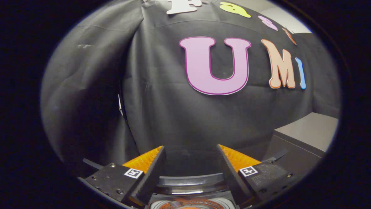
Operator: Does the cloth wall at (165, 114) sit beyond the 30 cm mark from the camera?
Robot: yes
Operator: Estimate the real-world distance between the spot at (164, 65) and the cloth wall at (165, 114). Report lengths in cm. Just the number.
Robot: 19.8
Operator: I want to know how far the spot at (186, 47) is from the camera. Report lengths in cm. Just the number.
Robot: 32.1
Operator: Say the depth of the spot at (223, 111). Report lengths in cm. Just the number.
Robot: 35.5
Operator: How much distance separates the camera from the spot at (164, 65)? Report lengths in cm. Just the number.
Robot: 33.6
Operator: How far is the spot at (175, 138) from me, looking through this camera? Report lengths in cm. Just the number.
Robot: 37.3
